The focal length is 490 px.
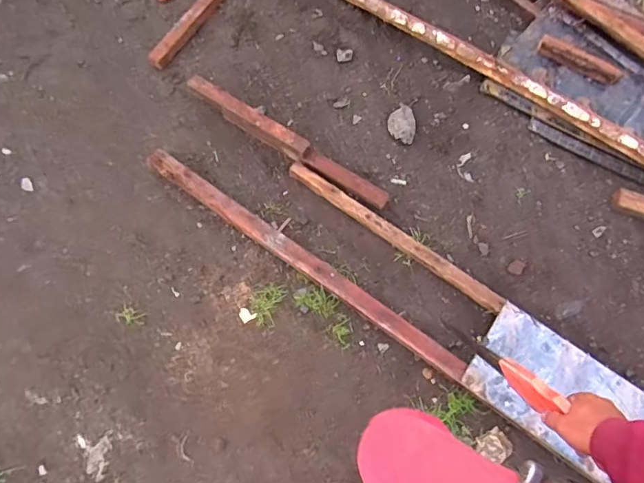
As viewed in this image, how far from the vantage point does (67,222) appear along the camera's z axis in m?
1.401

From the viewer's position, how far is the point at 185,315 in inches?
52.56

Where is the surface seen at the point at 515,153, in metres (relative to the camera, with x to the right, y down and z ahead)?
(0.572, -0.258, 1.394)

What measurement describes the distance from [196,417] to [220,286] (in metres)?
0.327

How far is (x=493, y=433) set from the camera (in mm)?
1226

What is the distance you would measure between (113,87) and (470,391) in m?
1.357

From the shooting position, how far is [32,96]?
1.514m

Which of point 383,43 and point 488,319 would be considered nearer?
point 488,319

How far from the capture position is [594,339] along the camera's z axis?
4.174 ft

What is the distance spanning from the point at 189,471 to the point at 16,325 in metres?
0.572

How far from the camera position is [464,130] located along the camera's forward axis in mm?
1437

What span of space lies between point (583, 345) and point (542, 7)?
1.093 m

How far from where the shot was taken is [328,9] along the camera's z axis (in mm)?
1526

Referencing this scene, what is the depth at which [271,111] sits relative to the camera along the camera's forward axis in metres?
1.479

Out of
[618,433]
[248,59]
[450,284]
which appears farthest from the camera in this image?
[248,59]

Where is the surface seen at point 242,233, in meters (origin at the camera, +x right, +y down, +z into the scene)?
(-0.218, -0.022, 1.376)

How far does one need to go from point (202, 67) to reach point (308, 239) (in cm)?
65.3

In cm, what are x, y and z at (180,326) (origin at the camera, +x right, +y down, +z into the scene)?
(-37.1, 22.1, 132.7)

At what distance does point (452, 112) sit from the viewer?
4.798 ft

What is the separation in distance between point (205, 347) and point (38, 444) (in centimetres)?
41.6

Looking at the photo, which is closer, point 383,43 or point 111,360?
point 111,360

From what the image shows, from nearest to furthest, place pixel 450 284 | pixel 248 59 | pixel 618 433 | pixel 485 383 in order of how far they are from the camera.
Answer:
1. pixel 618 433
2. pixel 485 383
3. pixel 450 284
4. pixel 248 59
